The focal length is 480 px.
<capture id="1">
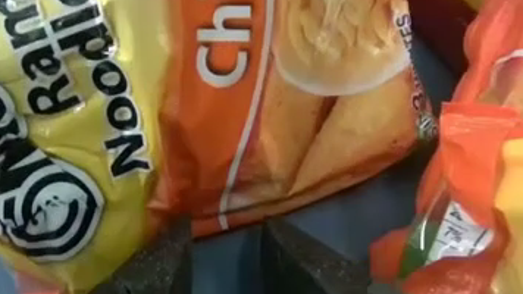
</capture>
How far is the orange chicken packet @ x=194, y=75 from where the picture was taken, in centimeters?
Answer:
Approximately 9.3cm.
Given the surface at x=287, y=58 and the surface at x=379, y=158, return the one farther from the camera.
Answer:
the surface at x=379, y=158
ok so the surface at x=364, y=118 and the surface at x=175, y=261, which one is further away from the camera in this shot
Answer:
The surface at x=364, y=118 is further away.
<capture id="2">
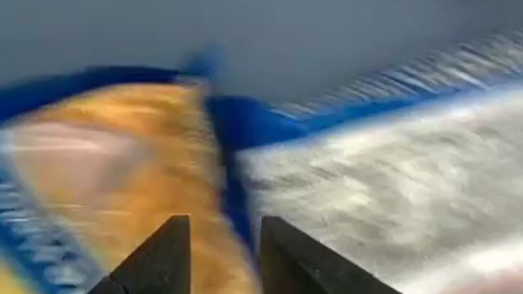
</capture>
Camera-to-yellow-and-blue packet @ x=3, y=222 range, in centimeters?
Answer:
The camera is 10.7cm from the yellow-and-blue packet @ x=3, y=222.
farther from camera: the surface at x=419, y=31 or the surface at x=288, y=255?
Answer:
The surface at x=419, y=31.
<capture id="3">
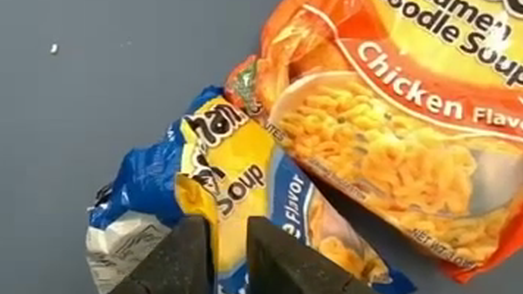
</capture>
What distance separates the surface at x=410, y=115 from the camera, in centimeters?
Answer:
Somewhere near 19.2cm.
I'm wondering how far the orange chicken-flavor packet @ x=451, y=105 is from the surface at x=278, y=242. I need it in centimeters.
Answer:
I'd say 12.6cm.
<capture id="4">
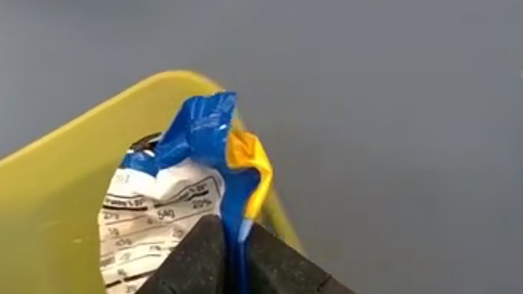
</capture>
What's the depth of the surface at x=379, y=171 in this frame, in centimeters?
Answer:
Looks like 20.2cm.
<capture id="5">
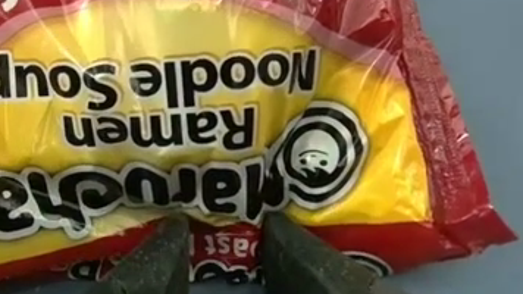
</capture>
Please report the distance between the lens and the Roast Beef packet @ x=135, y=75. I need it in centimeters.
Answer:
Roughly 8.4cm from the viewpoint.
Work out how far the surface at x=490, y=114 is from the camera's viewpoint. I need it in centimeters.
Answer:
Roughly 13.0cm.
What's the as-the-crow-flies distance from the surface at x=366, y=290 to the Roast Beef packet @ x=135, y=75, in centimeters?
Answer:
It's about 5.2cm.
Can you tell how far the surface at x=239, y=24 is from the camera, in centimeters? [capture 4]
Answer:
Maybe 20.7cm.
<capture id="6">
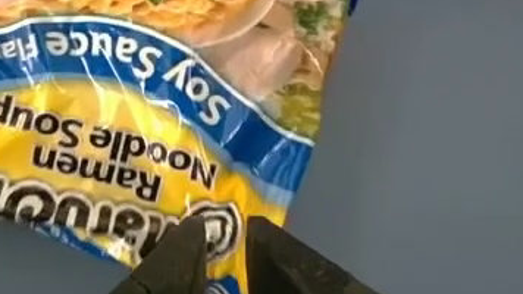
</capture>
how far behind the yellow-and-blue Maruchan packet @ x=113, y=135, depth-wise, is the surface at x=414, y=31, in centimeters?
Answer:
The surface at x=414, y=31 sits 6.0cm further back.
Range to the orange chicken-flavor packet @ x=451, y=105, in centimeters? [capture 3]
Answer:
It's roughly 19.2cm from the lens.
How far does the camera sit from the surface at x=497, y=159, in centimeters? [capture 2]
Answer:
Around 15.1cm.
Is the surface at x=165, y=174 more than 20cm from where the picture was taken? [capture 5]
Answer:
no
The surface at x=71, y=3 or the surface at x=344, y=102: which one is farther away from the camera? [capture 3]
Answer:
The surface at x=71, y=3 sits farther back.
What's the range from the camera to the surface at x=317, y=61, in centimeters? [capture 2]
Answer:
Somewhere near 15.7cm.
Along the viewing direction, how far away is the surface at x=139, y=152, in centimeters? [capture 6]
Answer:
It's roughly 13.0cm from the lens.
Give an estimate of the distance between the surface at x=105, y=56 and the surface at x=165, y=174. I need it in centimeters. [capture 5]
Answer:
I'd say 2.5cm.
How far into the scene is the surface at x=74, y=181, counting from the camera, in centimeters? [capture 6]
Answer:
The depth is 12.6cm.
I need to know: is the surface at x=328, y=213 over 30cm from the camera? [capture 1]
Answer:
no
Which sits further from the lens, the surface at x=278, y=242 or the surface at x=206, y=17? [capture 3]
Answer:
the surface at x=206, y=17
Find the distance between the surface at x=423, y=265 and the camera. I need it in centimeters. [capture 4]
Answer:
Roughly 20.1cm.
